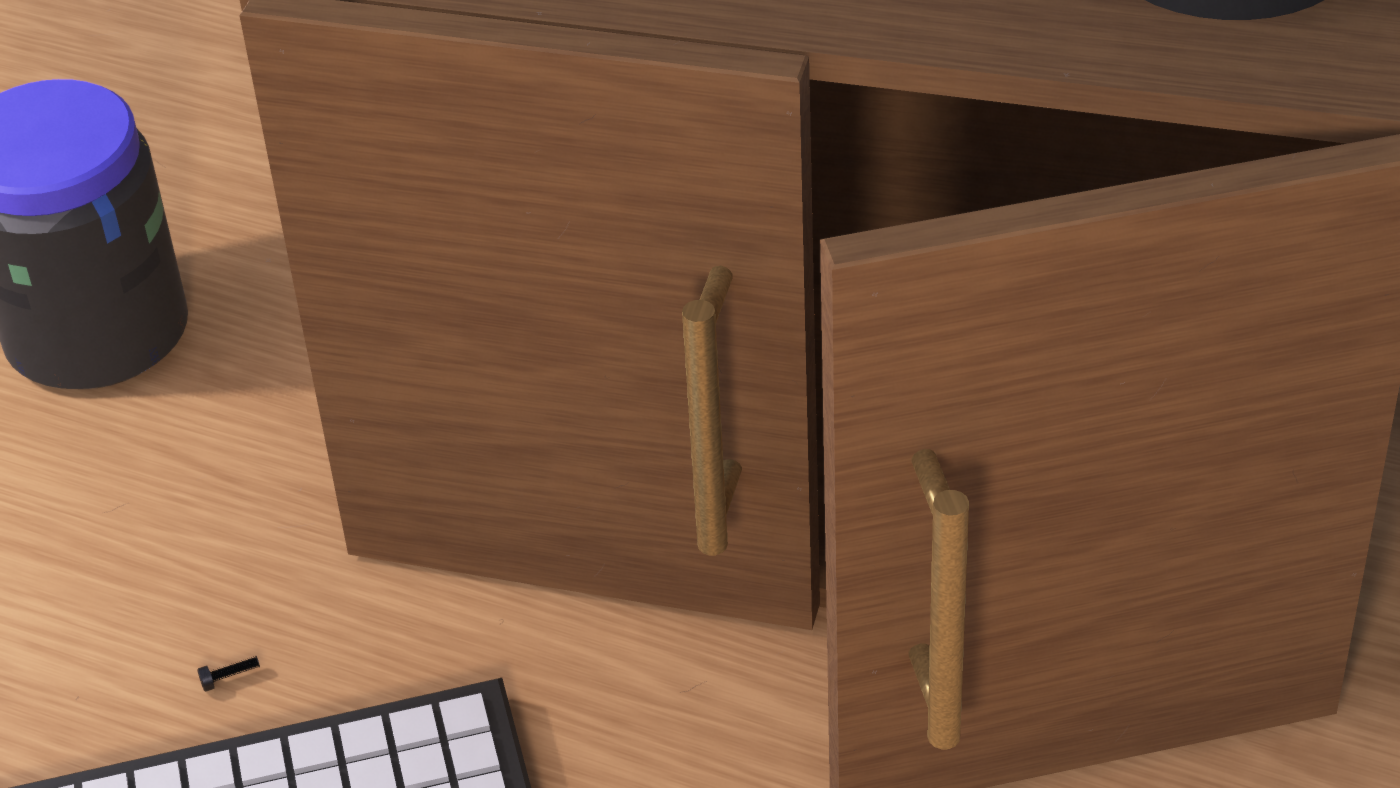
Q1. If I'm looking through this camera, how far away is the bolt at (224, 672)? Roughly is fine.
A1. 103 centimetres

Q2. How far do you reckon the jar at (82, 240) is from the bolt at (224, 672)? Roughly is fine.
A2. 19 centimetres

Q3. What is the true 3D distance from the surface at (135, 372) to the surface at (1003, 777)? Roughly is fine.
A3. 42 centimetres

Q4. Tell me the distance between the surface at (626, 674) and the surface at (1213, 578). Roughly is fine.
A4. 23 centimetres

